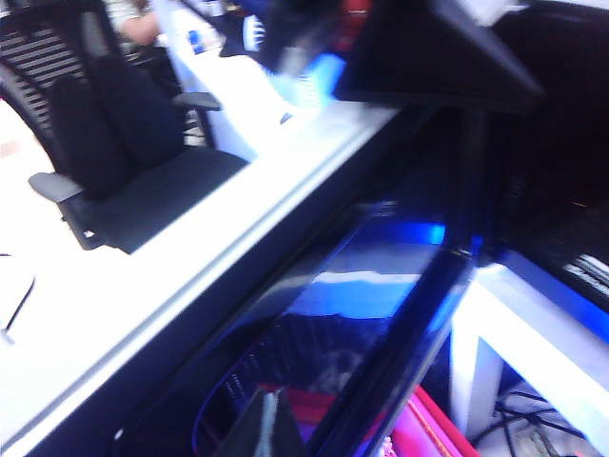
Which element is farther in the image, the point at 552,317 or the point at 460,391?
the point at 460,391

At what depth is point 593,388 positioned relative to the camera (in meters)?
0.344

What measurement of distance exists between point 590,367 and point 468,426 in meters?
0.387

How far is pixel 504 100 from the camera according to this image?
17.5 cm

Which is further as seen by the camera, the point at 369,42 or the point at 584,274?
the point at 584,274

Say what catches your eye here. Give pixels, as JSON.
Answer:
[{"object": "office chair", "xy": [125, 162]}]

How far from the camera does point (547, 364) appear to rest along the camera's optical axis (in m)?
0.377

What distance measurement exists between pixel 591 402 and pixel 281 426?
36.2cm

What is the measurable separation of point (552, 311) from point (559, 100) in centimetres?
20.2

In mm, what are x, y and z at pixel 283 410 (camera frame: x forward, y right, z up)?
(87, -5, -37)

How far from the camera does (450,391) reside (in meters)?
0.660

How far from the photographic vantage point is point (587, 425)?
1.185 feet

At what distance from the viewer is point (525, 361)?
39.9 cm

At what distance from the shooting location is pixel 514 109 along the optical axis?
0.580ft

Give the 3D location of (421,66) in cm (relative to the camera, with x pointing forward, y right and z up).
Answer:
(17.3, 4.4, 6.4)

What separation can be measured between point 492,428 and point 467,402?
122mm

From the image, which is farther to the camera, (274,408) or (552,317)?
(552,317)

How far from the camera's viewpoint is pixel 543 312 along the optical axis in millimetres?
387
